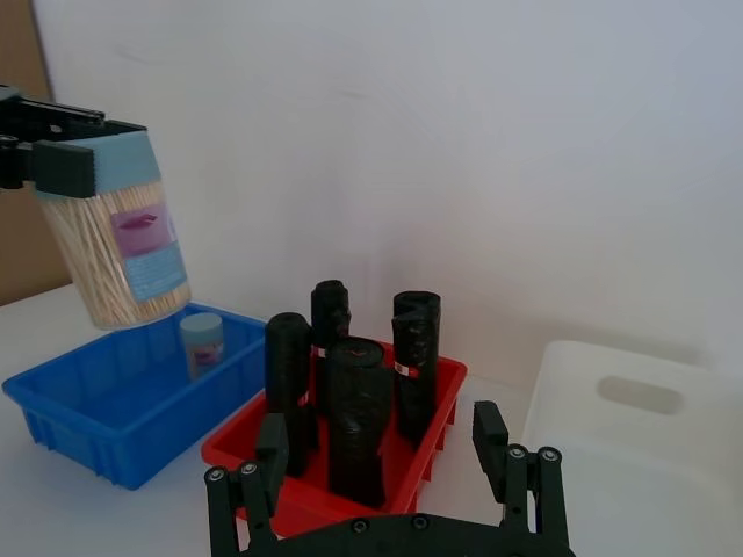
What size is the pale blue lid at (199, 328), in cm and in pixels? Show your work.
Physical size: about 4.7 cm
Opposite edges: (180, 331), (220, 326)
Apparent size = sqrt((220 - 180)^2 + (331 - 326)^2) = 40 px
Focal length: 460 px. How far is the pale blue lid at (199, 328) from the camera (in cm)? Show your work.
Depth = focal length * physical size / apparent size = 460 * 4.7 / 40 = 54.0 cm
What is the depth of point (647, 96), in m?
0.436
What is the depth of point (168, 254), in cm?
20.5
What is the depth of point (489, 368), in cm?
61.1
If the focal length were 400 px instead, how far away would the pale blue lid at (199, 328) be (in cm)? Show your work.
Depth = focal length * physical size / apparent size = 400 * 4.7 / 40 = 47.0 cm
